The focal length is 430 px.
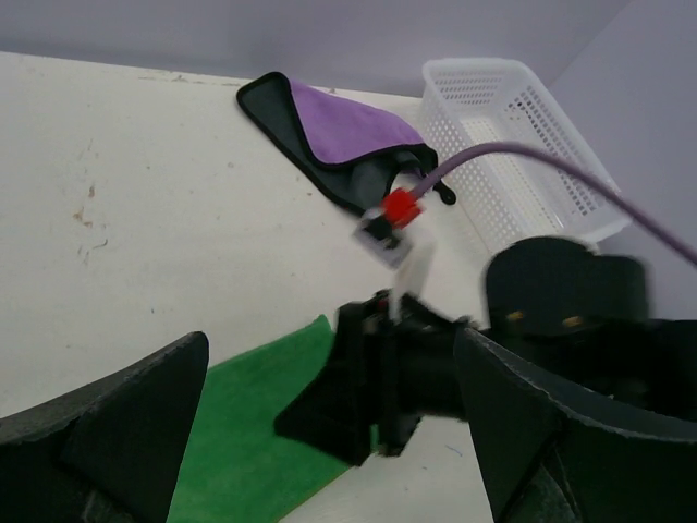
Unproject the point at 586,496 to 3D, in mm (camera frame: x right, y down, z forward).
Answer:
(38, 38, 68)

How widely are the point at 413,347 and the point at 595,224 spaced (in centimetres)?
58.7

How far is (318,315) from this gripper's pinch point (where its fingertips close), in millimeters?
356

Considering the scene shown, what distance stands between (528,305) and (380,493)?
1.125ft

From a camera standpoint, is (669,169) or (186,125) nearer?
(186,125)

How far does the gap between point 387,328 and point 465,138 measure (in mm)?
437

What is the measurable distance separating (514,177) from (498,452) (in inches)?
28.96

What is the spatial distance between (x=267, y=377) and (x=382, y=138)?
0.38m

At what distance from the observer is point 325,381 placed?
265 millimetres

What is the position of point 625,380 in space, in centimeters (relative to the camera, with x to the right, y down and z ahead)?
(12.2, 5.2, 19.0)

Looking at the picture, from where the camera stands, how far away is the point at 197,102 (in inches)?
22.60

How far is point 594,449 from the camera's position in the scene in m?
0.07

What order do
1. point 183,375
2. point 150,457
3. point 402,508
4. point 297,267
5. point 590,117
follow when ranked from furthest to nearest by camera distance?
point 590,117 > point 297,267 > point 402,508 > point 183,375 > point 150,457

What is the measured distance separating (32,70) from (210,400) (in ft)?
1.47

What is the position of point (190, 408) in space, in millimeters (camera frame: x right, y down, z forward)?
(-51, 44, 130)

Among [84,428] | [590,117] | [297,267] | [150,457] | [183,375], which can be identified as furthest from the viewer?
[590,117]

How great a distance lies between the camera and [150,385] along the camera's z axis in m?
0.10

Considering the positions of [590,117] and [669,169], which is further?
[590,117]

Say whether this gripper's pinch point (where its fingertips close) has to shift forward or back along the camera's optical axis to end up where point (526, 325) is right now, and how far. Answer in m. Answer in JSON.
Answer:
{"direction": "forward", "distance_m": 0.027}

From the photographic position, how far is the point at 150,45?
0.56m

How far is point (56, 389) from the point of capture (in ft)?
1.22

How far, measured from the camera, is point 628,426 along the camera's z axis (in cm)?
6.6

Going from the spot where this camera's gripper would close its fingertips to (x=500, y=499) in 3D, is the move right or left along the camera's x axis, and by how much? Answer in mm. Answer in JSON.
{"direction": "right", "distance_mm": 45}

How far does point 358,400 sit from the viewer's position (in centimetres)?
25.1

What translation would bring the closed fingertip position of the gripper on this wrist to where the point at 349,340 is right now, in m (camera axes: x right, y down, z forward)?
(0.004, 0.020, 0.105)

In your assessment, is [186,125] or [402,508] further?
[186,125]

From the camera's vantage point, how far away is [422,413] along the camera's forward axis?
0.25m
